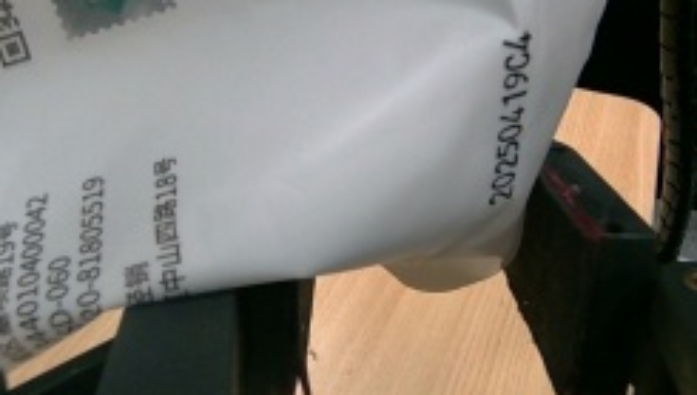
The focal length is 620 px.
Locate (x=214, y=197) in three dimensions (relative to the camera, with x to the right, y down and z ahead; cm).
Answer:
(-1.4, 0.0, 6.6)

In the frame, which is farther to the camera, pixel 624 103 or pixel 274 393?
pixel 624 103

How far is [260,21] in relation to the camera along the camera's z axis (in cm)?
6.6

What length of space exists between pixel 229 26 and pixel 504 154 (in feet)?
0.111

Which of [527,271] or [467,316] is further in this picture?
[467,316]

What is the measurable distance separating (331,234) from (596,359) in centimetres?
3.7

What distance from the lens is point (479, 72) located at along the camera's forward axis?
64 mm

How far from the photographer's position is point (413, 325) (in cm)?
24.5

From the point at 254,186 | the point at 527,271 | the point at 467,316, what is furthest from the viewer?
the point at 467,316

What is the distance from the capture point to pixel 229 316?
2.51 inches

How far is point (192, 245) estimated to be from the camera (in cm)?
6.5

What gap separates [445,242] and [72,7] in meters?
0.051

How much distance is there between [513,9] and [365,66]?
16 millimetres

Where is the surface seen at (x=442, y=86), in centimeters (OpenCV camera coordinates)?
(1.0, -1.2, 6.4)

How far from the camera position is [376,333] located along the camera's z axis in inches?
9.52

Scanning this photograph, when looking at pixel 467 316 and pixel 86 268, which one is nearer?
pixel 86 268

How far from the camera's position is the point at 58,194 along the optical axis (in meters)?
0.069

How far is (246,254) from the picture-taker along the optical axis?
65mm

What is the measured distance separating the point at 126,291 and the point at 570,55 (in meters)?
0.054

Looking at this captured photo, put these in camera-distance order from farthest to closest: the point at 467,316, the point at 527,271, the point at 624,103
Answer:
the point at 624,103, the point at 467,316, the point at 527,271

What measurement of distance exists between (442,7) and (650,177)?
0.302m

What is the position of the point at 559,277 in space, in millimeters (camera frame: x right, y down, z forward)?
(26, 10, 78)

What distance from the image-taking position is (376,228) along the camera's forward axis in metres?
0.066
